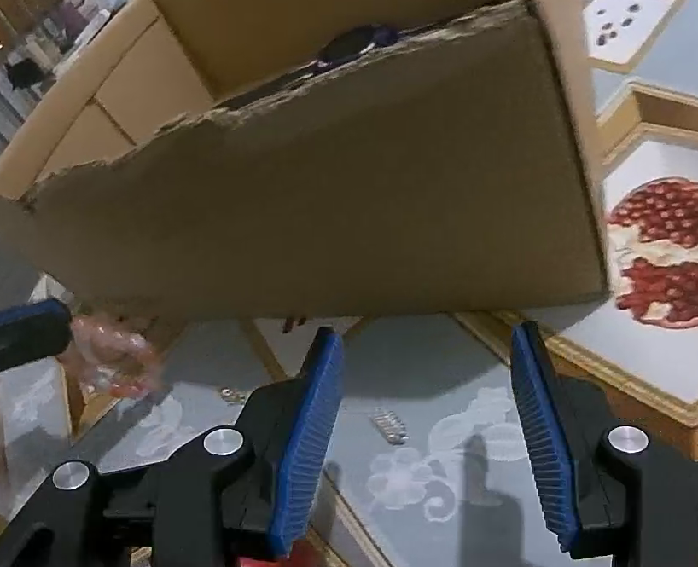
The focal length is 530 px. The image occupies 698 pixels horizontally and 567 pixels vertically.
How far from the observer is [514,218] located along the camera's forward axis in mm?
130

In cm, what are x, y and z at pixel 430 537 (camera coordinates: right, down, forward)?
(2.2, 7.9, 14.8)

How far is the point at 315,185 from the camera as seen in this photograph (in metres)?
0.136

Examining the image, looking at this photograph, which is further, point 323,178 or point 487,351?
point 487,351

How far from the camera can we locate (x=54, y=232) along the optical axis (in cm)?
20.6

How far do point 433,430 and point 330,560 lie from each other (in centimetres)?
5.8

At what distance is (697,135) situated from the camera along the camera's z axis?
15.7 centimetres

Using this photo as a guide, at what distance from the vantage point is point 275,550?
0.070 meters

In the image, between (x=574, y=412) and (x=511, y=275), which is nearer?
(x=574, y=412)

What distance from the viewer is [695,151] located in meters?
0.156

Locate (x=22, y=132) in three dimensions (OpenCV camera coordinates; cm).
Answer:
(-19.0, -7.7, 25.0)

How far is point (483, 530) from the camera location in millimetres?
140

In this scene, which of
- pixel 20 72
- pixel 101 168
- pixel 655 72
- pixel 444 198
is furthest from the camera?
pixel 20 72

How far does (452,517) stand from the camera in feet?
0.484

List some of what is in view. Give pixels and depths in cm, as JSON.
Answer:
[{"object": "printed half pomegranate", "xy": [672, 251], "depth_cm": 14.8}]

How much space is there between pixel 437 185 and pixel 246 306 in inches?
4.82

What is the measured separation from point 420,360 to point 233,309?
91 mm

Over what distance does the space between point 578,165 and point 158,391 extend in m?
0.215
